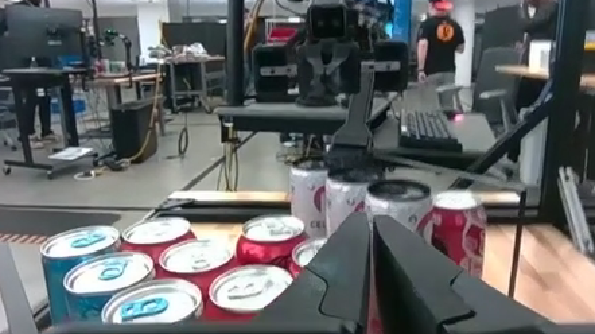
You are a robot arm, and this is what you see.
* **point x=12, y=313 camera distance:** 255 mm
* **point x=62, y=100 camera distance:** 4315 mm
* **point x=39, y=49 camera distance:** 3903 mm
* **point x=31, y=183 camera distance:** 3855 mm
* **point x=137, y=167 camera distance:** 4233 mm
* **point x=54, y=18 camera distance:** 3885 mm
